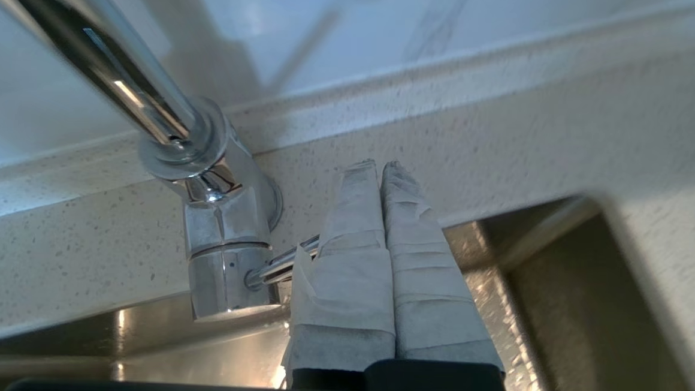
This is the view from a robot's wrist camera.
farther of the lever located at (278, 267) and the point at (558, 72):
The point at (558, 72)
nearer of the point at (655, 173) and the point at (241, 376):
The point at (655, 173)
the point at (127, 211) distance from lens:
0.286m
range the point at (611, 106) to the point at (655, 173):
0.060m
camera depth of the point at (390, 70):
0.265m
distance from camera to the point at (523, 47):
0.275m
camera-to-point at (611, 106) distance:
0.306m
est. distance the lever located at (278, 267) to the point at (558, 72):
0.263m
